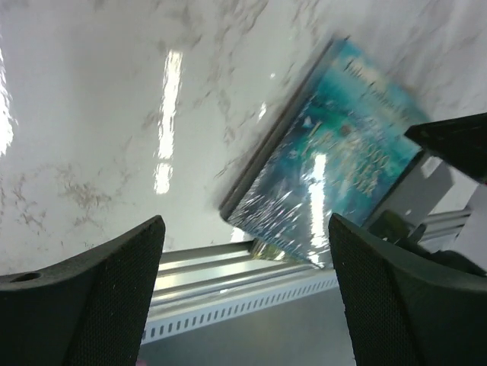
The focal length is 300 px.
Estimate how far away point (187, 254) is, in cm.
34.4
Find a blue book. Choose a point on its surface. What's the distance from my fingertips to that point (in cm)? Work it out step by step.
Where the fingertips would meet: pixel (244, 221), depth ≈ 14.9 cm
Blue book: pixel (337, 150), depth ≈ 31.6 cm
Ahead = object depth - fingertip depth = 31.6 - 14.9 = 16.7 cm
Right of the fingertips ≈ 9.7 cm
Down from the fingertips ≈ -5.4 cm
Total distance = sqrt(ahead^2 + right^2 + down^2) = sqrt(16.7^2 + 9.7^2 + (-5.4)^2) = 20.1 cm
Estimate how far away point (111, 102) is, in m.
0.232
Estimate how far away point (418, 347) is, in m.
0.071
